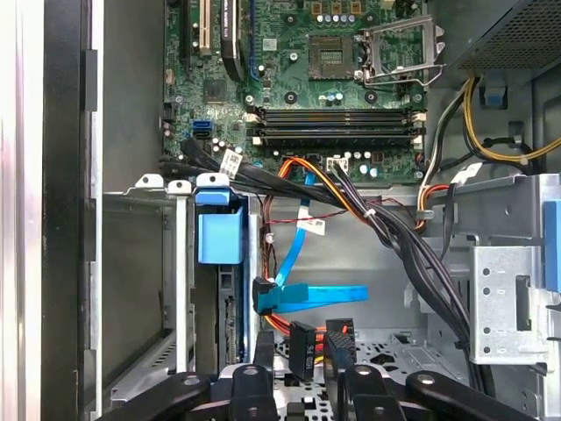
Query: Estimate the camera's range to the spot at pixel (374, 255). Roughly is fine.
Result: 34 cm
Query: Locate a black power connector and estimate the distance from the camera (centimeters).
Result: (302, 350), 16 cm
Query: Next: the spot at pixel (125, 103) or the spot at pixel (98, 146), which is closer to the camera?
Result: the spot at pixel (98, 146)
